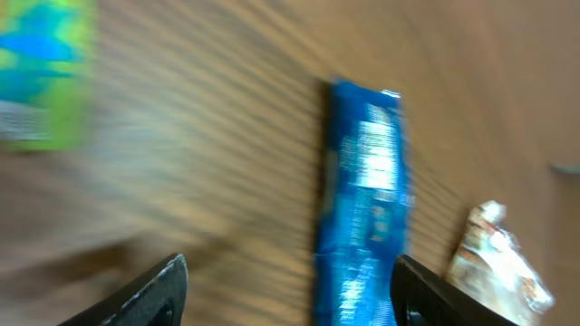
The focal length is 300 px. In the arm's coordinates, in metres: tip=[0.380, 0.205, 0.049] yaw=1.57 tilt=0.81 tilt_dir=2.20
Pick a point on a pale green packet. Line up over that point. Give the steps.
Pale green packet: pixel (47, 26)
Where the gripper would land: (209, 236)
Error right in the image: about -0.061 m
Error up in the image: about 0.074 m
Image right, in the arm's axes = (cos(yaw), sin(yaw)) = (cos(1.57), sin(1.57)) = (0.001, 1.000)
Image up, in the arm's axes = (-sin(yaw), cos(yaw)) = (-1.000, 0.001)
Move = error right * image right + error up * image up = -0.061 * (0.001, 1.000) + 0.074 * (-1.000, 0.001) = (-0.074, -0.061) m
New position = tip + move = (0.380, 0.205) + (-0.074, -0.061) = (0.306, 0.144) m
Distance to move = sqrt((-0.074)^2 + (-0.061)^2) = 0.096 m
Lined up already (within 0.02 m)? 0.096 >= 0.02, so no
